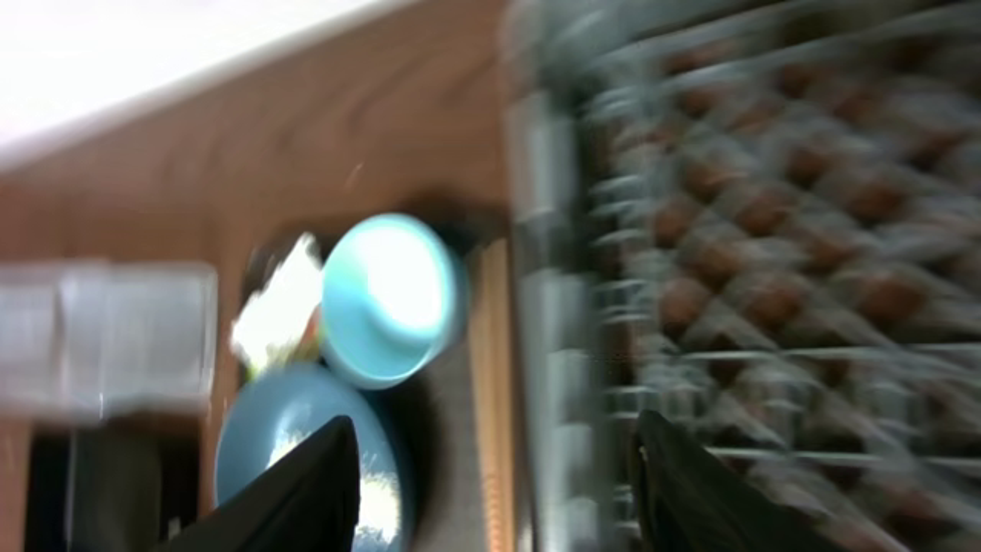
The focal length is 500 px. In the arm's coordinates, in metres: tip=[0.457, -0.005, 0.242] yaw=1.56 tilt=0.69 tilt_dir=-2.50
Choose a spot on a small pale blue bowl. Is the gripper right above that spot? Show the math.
Small pale blue bowl: pixel (393, 304)
Spot straight below the gripper: (659, 365)
Error right in the image ≈ -0.208 m
Error up in the image ≈ 0.040 m
Image right, in the arm's axes = (cos(yaw), sin(yaw)) = (cos(1.56), sin(1.56)) = (0.011, 1.000)
Image up, in the arm's axes = (-sin(yaw), cos(yaw)) = (-1.000, 0.011)
Move = error right × image right + error up × image up = -0.208 × (0.011, 1.000) + 0.040 × (-1.000, 0.011) = (-0.042, -0.208) m
New position = tip + move = (0.457, -0.005) + (-0.042, -0.208) = (0.415, -0.213) m
Distance to move = √((-0.042)² + (-0.208)²) = 0.212 m
Lined up (within 0.02 m)? 0.212 ≥ 0.02, so no
